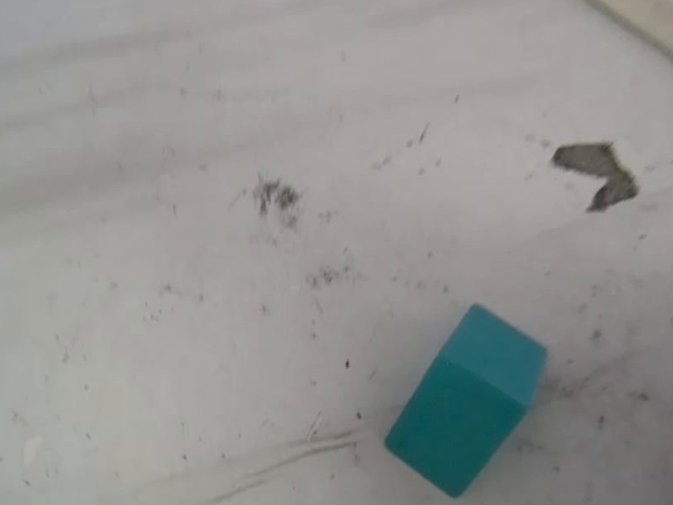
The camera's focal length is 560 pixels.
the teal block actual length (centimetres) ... 5.6
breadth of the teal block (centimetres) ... 2.9
